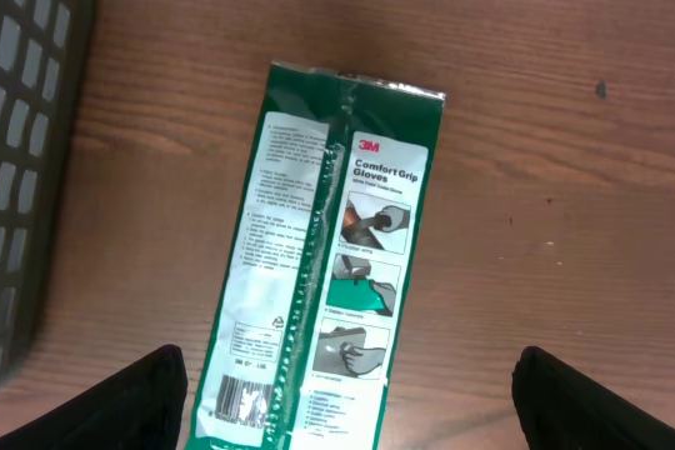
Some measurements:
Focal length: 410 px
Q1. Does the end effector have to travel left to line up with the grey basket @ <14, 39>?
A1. yes

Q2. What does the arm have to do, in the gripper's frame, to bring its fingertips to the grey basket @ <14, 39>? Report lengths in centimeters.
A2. Shift 17.9 centimeters left, 6.7 centimeters up and 16.7 centimeters forward.

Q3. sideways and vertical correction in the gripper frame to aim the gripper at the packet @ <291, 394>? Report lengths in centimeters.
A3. To line the gripper up with the packet @ <291, 394> in its own frame, it should move 4.1 centimeters left and 17.2 centimeters down.

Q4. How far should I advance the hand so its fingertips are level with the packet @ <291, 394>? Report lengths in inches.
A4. 5.7 inches in the pointing direction.

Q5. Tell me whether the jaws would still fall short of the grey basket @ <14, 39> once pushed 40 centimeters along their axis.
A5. no

